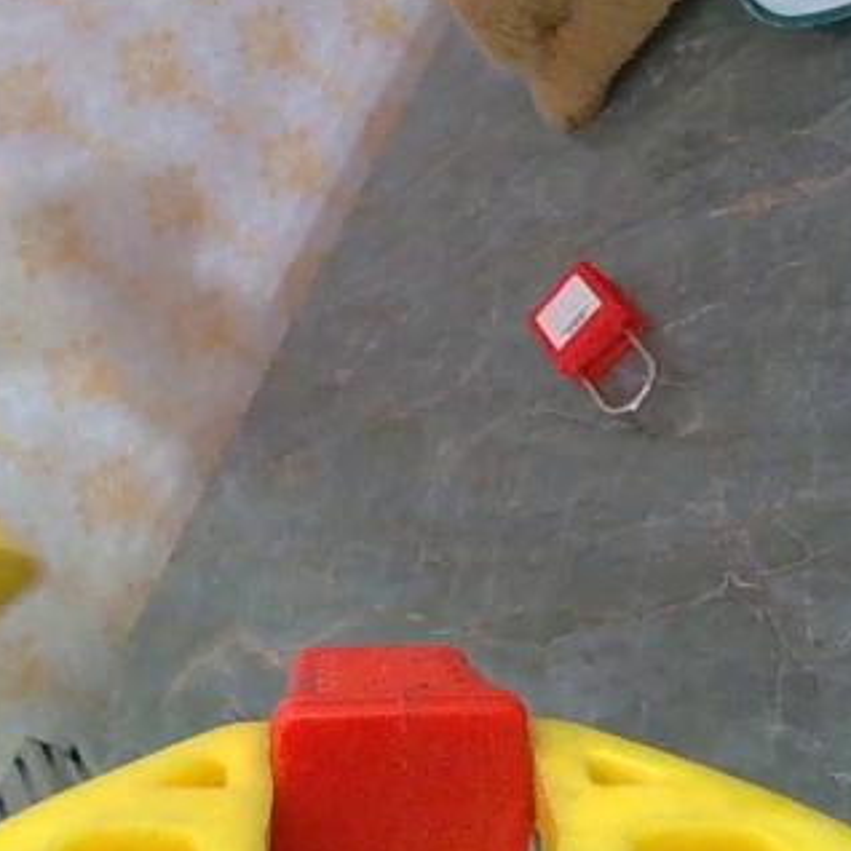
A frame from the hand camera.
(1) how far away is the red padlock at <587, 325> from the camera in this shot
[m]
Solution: 0.44m
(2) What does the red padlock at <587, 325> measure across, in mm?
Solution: 39mm
